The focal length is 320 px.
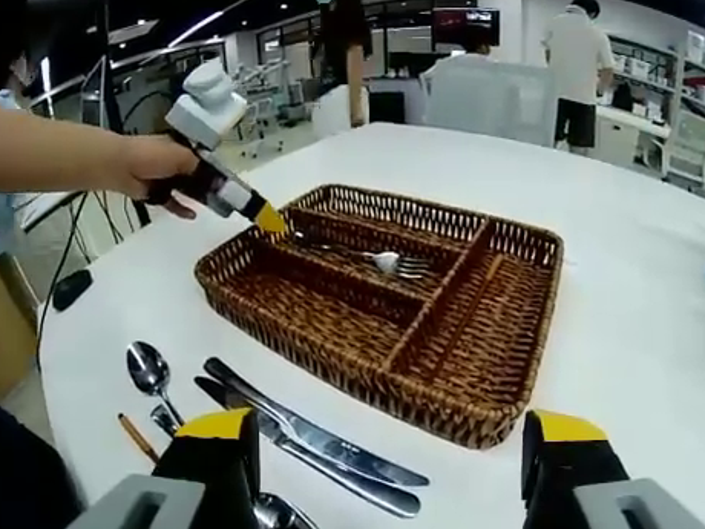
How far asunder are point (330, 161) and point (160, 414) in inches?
26.20

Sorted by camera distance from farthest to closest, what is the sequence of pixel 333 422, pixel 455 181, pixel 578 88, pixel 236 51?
pixel 236 51 → pixel 578 88 → pixel 455 181 → pixel 333 422

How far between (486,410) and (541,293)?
0.631 ft

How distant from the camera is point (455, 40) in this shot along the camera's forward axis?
223.3 centimetres

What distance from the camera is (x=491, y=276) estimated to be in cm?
33.6

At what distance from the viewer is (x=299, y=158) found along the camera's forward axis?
32.10 inches

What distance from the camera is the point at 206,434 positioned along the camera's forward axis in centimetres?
8.7

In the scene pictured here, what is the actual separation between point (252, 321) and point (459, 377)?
0.191 meters

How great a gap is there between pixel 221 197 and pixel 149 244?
338 mm

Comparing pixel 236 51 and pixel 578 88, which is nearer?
pixel 578 88

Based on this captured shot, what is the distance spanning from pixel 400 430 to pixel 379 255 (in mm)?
205

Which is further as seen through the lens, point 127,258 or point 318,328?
point 127,258

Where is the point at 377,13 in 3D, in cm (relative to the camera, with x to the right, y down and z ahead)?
(29.3, -424.2, 424.7)

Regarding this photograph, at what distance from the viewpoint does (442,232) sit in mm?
407

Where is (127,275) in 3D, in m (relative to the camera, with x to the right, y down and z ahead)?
(-0.375, 0.016, 0.444)

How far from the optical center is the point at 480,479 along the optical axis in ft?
0.570

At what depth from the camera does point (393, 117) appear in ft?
12.626

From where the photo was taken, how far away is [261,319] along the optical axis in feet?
0.912

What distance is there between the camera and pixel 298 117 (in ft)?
15.383

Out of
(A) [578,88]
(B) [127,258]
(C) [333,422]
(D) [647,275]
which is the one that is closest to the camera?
(C) [333,422]

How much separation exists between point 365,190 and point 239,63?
6686 millimetres

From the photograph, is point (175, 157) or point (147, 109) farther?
point (147, 109)

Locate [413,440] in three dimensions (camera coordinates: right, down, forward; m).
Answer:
(0.042, 0.129, 0.209)
